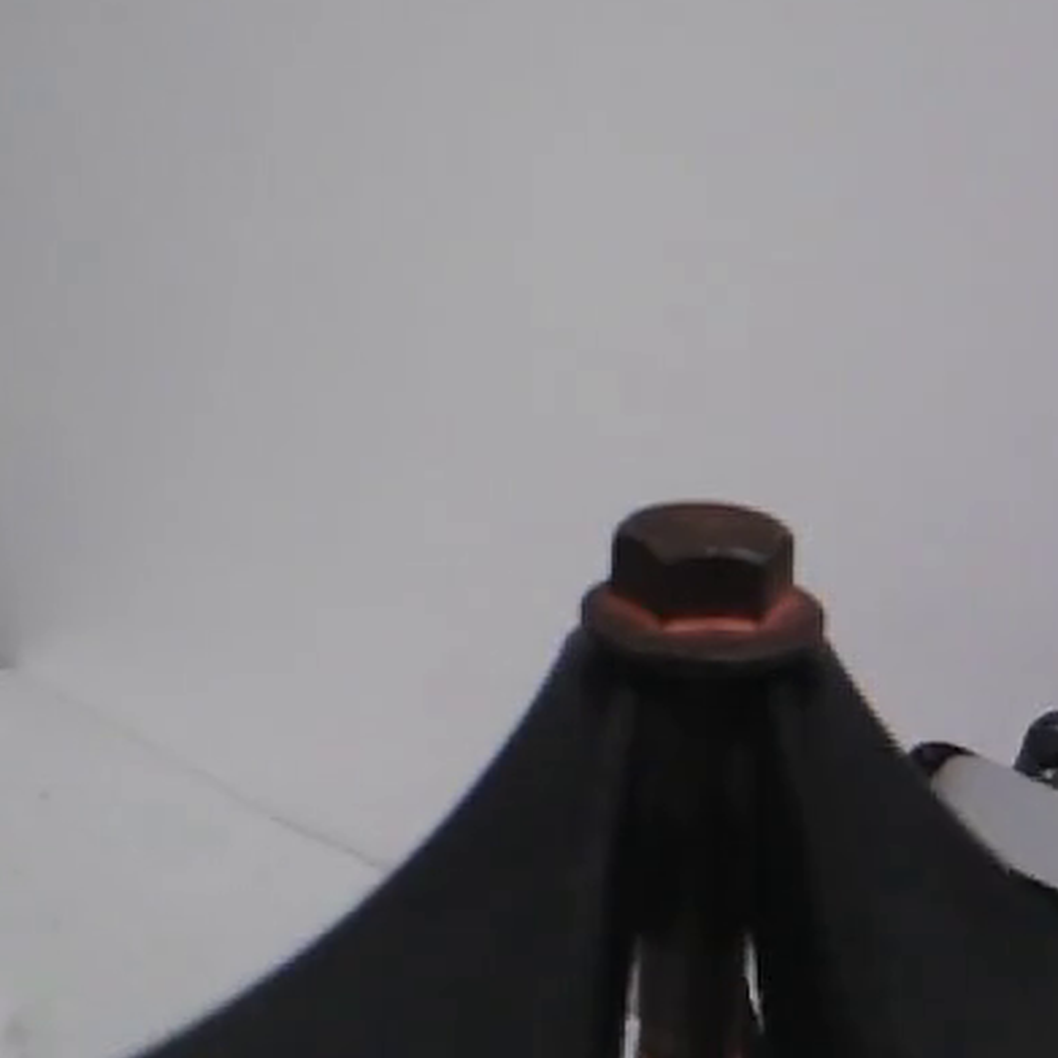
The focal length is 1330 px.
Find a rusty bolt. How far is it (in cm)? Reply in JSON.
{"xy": [702, 575], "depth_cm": 10.4}
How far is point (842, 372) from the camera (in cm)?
55.5
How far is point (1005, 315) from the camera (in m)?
0.532
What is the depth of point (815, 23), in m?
0.536
